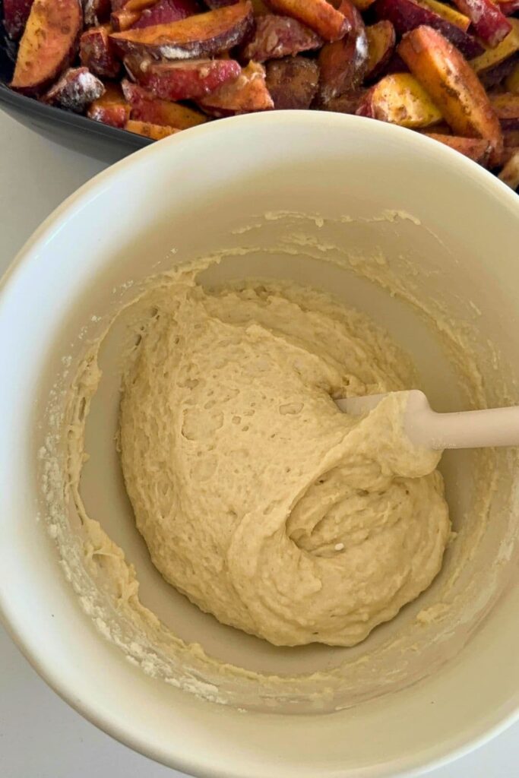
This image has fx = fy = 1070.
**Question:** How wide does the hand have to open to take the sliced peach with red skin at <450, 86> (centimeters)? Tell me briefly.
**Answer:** 2.0 cm or so.

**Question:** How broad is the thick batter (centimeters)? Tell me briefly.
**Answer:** Probably around 11.8 cm.

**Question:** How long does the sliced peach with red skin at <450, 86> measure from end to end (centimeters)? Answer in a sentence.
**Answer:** I make the sliced peach with red skin at <450, 86> about 6.1 cm.

